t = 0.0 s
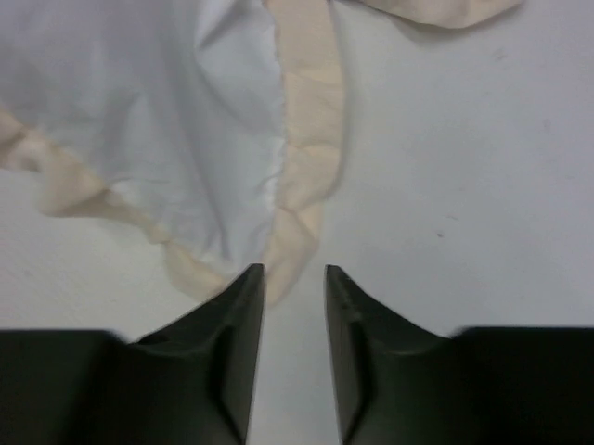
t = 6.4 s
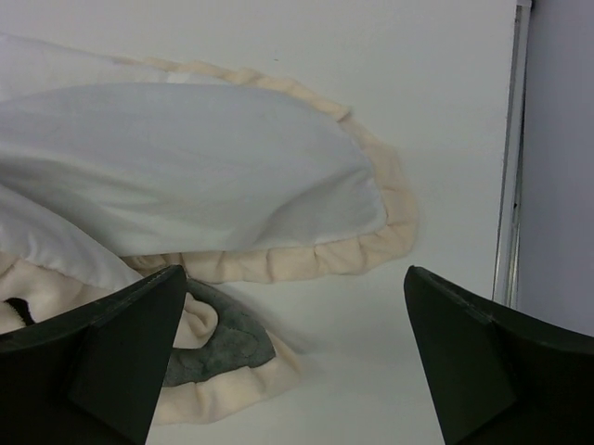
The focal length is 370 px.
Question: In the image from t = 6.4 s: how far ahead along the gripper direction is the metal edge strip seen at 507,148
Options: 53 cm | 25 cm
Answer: 25 cm

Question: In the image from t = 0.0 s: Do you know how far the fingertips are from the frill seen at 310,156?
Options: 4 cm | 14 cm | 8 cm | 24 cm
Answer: 14 cm

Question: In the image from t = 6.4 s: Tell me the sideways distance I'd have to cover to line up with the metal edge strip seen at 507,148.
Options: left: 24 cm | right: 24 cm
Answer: right: 24 cm

